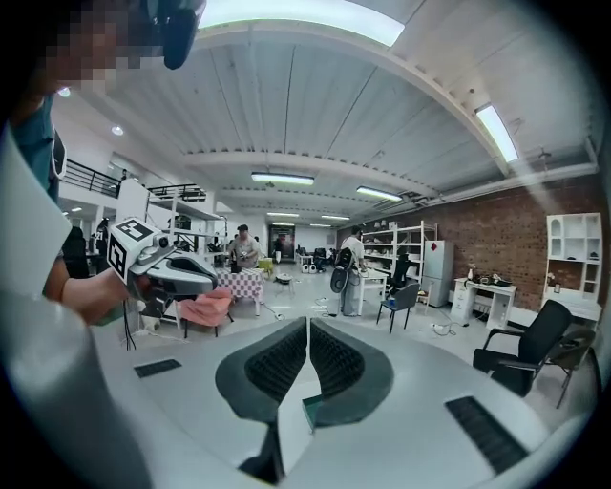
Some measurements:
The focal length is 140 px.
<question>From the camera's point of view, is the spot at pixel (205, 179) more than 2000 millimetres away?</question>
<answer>yep</answer>
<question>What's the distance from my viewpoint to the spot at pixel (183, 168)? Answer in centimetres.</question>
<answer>241.9</answer>
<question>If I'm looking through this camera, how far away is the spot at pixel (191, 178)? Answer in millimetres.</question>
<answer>2842</answer>
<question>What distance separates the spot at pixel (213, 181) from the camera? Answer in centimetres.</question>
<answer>372.3</answer>
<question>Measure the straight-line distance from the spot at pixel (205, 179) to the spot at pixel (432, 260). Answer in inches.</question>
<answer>252.9</answer>
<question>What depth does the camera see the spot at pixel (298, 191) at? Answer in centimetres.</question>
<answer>468.1</answer>
